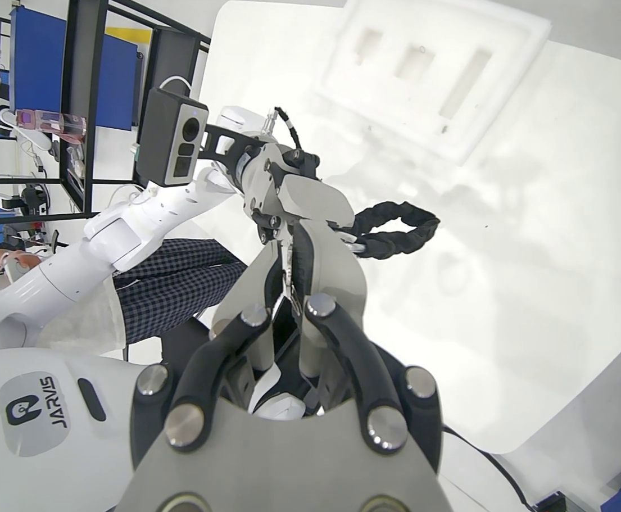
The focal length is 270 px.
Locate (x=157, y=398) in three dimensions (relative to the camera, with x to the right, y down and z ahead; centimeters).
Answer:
(-3.9, 3.6, 6.6)

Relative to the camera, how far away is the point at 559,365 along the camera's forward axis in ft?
1.310

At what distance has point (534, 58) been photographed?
34.6cm

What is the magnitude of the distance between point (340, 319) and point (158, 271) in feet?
3.422

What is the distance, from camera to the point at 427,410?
0.223 feet

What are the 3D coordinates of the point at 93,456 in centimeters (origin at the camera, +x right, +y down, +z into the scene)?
(-22.0, 20.5, 25.4)

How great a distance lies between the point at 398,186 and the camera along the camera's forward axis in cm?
48.4

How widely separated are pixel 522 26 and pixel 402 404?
49.6cm

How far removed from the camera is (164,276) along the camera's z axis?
0.979 m

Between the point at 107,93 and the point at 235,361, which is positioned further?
the point at 107,93

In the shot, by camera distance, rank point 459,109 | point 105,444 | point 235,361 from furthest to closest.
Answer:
point 459,109 > point 105,444 > point 235,361

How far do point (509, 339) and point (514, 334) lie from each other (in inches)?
0.46

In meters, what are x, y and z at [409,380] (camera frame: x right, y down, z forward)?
(0.026, 0.033, 0.073)

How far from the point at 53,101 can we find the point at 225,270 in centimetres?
133.7

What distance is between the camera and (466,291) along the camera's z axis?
0.455 meters

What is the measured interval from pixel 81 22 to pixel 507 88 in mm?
1170

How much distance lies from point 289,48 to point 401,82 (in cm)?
28.1

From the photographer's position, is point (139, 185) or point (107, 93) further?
point (107, 93)

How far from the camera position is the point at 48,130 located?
74.0 cm

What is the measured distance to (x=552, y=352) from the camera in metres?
0.402

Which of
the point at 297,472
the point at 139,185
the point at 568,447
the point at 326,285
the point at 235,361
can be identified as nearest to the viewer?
the point at 297,472

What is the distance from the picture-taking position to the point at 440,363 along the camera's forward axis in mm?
500
